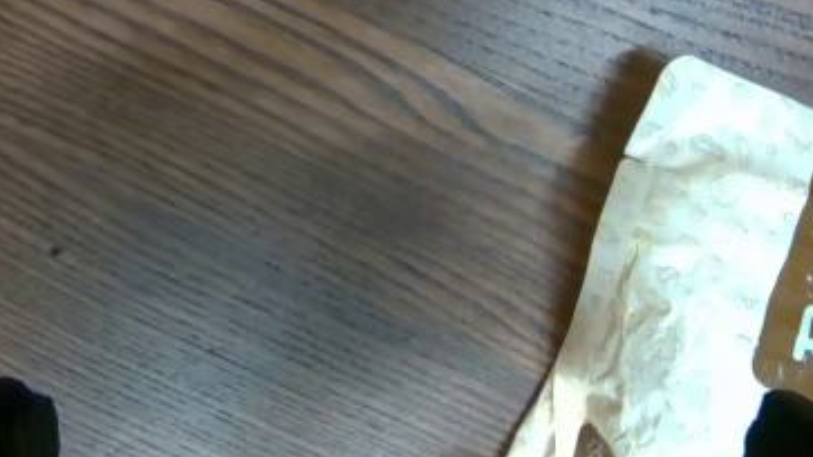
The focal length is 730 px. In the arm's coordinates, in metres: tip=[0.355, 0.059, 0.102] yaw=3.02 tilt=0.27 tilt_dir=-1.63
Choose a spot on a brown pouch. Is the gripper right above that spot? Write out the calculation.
Brown pouch: at (809, 272)
Going straight down, the gripper lands at: (395, 213)
Error right in the picture ≈ 0.099 m
Error up in the picture ≈ -0.005 m
Picture right, in the arm's axes = (cos(yaw), sin(yaw)) = (cos(3.02), sin(3.02)) = (-0.993, 0.121)
Picture up, in the arm's axes = (-sin(yaw), cos(yaw)) = (-0.121, -0.993)
Move = error right × picture right + error up × picture up = 0.099 × (-0.993, 0.121) + (-0.005) × (-0.121, -0.993) = (-0.098, 0.017) m
Goal = tip + move = (0.355, 0.059) + (-0.098, 0.017) = (0.257, 0.076) m
Length of the move = √((-0.098)² + 0.017²) = 0.099 m
Lined up (within 0.02 m)? 0.099 ≥ 0.02, so no
